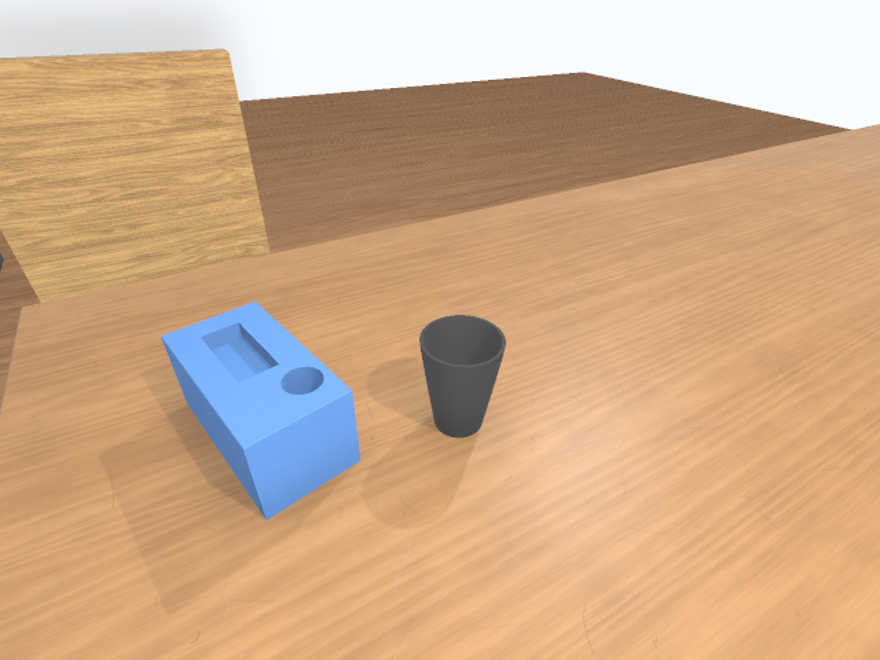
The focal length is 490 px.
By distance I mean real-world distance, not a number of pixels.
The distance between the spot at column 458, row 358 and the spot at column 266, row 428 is 148 mm.
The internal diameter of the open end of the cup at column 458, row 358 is 53 mm.
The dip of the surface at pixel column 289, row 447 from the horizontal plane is 90°.
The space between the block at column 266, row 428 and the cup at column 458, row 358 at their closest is 51 mm.
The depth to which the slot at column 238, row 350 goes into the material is 12 mm.
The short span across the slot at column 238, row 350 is 28 mm.
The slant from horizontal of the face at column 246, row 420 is 0°.
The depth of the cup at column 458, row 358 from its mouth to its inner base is 70 mm.
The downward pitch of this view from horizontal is 36°.
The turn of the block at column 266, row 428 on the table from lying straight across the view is 48°.
